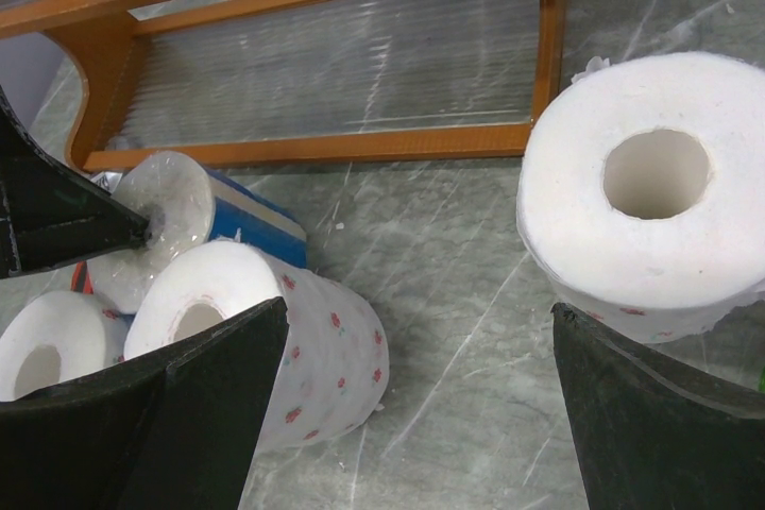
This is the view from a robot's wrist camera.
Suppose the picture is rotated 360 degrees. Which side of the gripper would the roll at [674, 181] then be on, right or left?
Right.
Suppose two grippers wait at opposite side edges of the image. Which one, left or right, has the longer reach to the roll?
Left.
